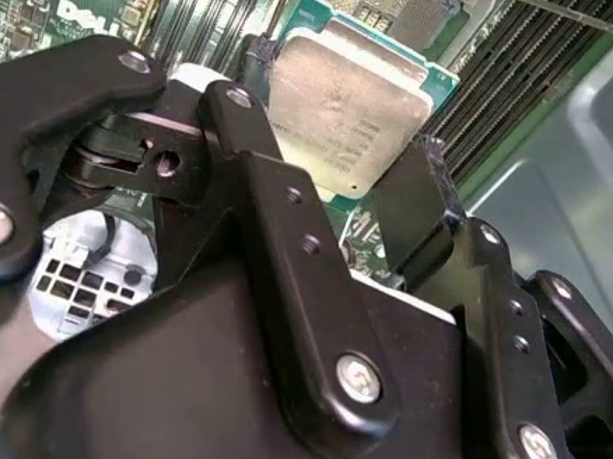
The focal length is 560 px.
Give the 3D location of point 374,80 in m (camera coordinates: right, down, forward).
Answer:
(0.017, -0.038, 0.141)

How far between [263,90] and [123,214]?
0.552ft

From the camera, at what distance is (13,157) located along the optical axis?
71 mm

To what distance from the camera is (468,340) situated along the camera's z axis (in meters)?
0.09

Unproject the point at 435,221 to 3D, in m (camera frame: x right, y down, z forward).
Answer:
(0.031, -0.002, 0.134)

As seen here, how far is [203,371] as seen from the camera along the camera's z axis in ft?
0.21

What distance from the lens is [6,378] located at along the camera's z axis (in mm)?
62

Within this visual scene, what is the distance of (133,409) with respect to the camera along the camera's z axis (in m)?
0.06

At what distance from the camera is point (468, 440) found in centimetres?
7.7

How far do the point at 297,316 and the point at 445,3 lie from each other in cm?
18.1

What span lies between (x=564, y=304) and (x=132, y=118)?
0.10 m

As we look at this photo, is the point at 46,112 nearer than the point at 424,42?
Yes

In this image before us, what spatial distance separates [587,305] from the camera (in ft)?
0.40

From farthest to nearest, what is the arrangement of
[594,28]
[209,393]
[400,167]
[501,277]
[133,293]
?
[133,293], [594,28], [400,167], [501,277], [209,393]

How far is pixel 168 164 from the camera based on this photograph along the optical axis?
0.11 m

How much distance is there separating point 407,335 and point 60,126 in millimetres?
63

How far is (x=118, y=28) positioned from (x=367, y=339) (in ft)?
0.66

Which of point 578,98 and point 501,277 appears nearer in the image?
point 501,277

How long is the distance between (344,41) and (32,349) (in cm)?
10.2

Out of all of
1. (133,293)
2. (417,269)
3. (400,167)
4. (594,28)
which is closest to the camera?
(417,269)

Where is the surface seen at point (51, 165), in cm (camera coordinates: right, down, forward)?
(-4.1, -1.0, 8.9)

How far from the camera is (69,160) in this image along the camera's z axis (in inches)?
3.93

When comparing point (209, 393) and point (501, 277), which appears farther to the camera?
point (501, 277)
